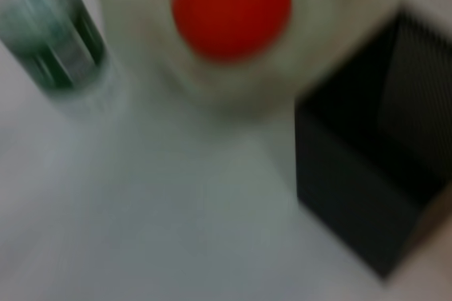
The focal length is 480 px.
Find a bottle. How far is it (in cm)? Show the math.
Pixel: (41, 19)
Edges: (13, 54), (82, 0)
Size in pixels = sqrt((82 - 13)^2 + (54 - 0)^2) = 88 px
True size: about 5.6 cm
Distance = focal length * true size / size in pixels = 480 * 5.6 / 88 = 30.5 cm
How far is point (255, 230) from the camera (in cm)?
30.8
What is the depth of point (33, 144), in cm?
36.6
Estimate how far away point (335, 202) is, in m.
0.259
